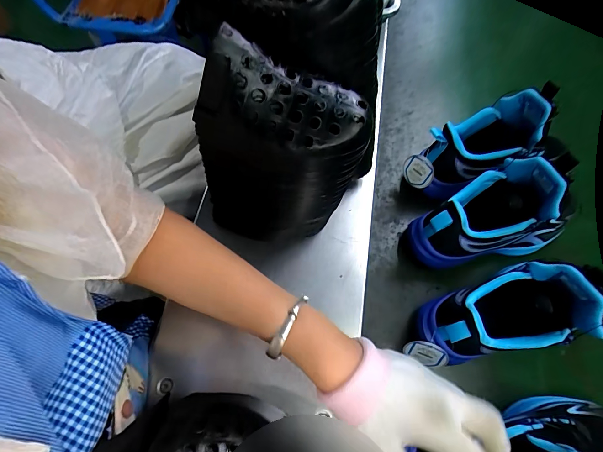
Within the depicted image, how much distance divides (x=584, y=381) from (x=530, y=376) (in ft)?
0.229

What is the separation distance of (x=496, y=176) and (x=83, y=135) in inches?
16.63

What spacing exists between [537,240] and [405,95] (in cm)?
31.5

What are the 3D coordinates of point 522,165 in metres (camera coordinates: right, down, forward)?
(0.244, -0.067, 0.358)

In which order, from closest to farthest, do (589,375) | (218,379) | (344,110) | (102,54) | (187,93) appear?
(344,110), (218,379), (589,375), (187,93), (102,54)

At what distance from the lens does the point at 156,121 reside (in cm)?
55.7

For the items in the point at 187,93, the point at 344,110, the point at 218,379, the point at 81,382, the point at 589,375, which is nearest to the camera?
the point at 81,382

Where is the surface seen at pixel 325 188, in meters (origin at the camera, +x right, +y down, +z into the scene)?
(0.023, -0.036, 0.314)

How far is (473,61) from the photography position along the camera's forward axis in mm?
634

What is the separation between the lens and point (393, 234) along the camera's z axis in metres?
0.469

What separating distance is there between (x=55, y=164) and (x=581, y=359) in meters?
0.567

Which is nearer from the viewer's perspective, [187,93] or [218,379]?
[218,379]

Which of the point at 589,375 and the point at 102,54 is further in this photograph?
the point at 102,54

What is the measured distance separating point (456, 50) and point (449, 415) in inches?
26.07

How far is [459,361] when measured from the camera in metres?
0.374

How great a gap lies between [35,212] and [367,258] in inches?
13.98

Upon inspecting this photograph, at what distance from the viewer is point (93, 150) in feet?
0.771

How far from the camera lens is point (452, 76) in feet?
2.006

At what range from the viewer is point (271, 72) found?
0.843ft

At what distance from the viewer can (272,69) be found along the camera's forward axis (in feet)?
0.844

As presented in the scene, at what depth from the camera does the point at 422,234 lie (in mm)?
411

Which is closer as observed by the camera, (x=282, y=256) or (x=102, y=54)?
(x=282, y=256)

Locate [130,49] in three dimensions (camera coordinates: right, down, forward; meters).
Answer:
(-0.385, -0.398, 0.733)
